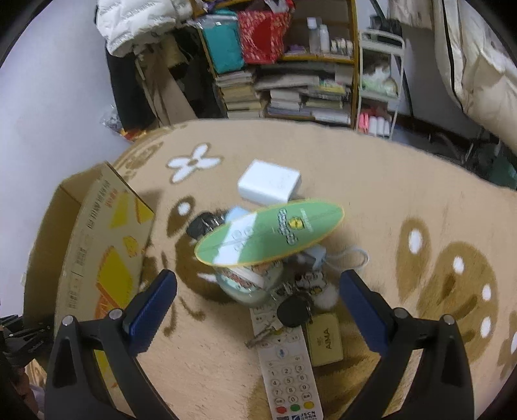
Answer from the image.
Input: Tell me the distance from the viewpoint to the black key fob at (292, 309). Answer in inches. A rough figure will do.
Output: Approximately 6 inches
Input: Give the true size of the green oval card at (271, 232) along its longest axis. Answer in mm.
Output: Approximately 148 millimetres
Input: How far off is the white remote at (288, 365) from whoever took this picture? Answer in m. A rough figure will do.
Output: Approximately 0.13 metres
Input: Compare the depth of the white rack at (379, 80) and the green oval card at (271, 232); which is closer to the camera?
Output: The green oval card
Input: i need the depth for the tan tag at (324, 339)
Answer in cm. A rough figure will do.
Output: Approximately 14 centimetres
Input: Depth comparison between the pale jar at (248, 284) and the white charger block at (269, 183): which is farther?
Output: The white charger block
